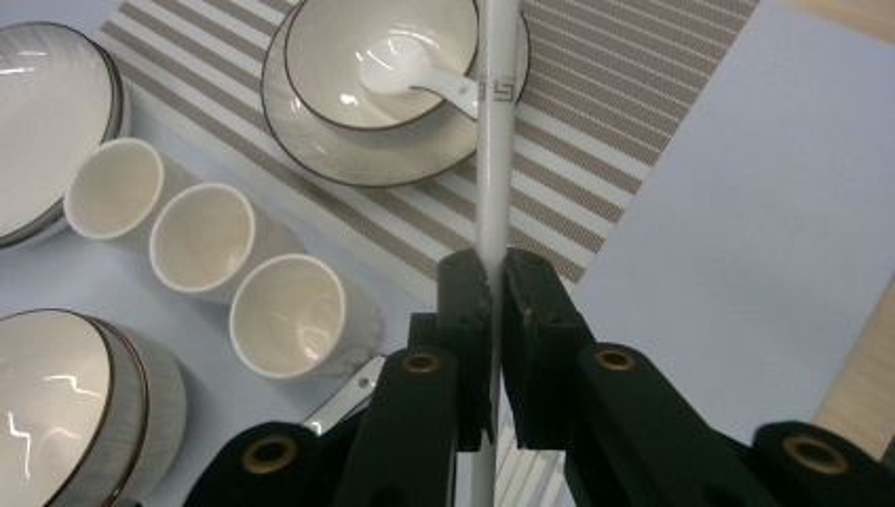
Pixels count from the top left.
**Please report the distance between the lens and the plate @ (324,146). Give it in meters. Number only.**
0.314

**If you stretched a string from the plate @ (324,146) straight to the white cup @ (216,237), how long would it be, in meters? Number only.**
0.092

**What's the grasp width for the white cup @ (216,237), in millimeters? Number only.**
64

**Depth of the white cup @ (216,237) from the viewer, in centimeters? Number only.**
28.4

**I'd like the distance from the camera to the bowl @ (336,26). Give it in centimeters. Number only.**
28.7

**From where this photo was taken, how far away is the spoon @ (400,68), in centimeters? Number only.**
29.1

